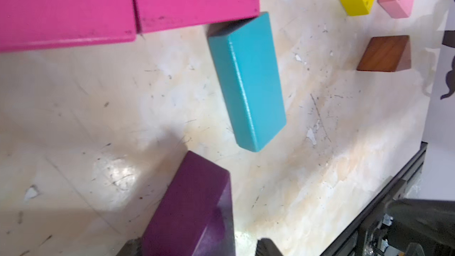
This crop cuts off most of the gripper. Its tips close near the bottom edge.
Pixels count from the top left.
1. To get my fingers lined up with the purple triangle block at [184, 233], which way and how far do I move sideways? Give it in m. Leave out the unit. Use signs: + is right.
-0.004
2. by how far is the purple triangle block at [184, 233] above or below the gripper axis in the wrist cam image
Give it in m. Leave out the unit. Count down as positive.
-0.007
